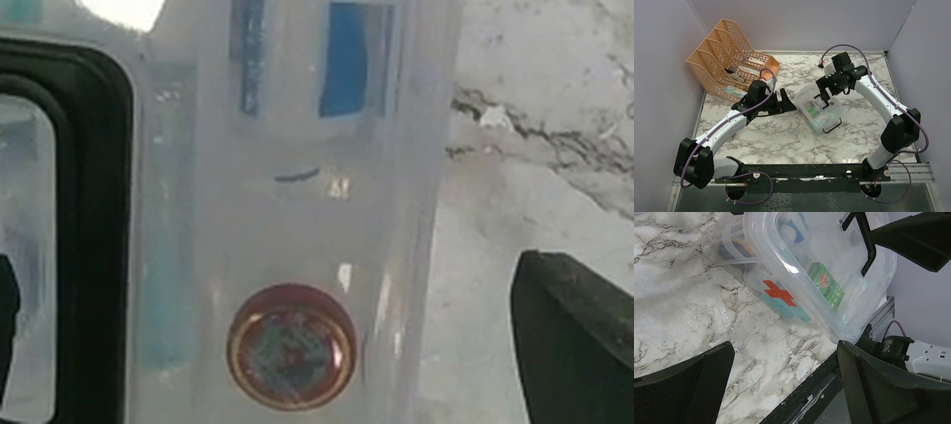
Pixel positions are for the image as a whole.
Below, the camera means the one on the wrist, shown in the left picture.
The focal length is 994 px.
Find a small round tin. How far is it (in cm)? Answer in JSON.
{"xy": [290, 349], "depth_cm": 19.9}
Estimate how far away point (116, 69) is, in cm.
14.8
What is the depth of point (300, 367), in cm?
20.0
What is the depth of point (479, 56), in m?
0.290
